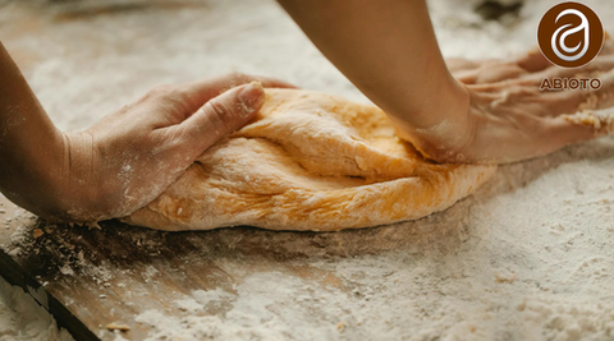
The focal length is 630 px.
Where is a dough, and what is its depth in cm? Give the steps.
Position in the image: (308, 174)
Edges: (124, 220), (493, 166)
Span in pixels = sqrt((493 - 124)**2 + (220 - 166)**2) = 373 px
Real span ~ 27.0 cm
Distance = focal length * real span / span in pixels = 630 * 27.0 / 373 = 45.6 cm
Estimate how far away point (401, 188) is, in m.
0.451
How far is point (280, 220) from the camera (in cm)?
44.1
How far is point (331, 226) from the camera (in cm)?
44.4
